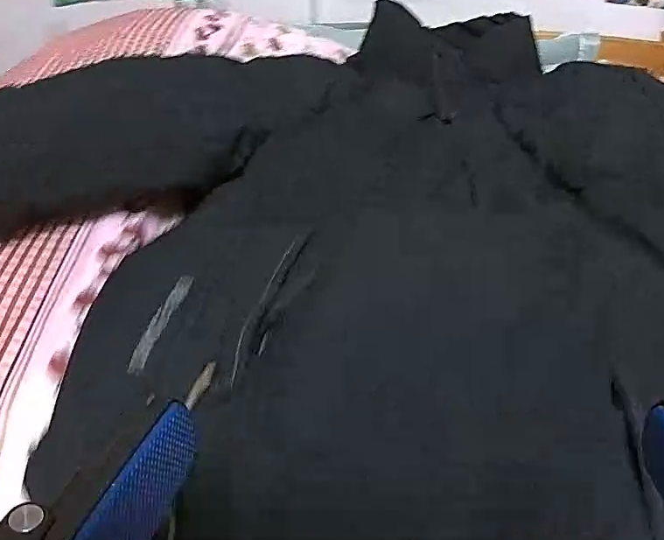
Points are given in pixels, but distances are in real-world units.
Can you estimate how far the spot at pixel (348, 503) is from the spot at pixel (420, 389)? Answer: 45mm
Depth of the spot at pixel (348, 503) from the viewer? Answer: 141mm
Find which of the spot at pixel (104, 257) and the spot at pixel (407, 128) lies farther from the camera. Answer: The spot at pixel (407, 128)
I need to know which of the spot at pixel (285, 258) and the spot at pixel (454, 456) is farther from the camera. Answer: The spot at pixel (285, 258)
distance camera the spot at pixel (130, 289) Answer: 242mm
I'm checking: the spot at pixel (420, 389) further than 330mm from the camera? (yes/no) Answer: No
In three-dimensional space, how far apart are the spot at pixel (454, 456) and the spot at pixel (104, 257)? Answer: 245mm
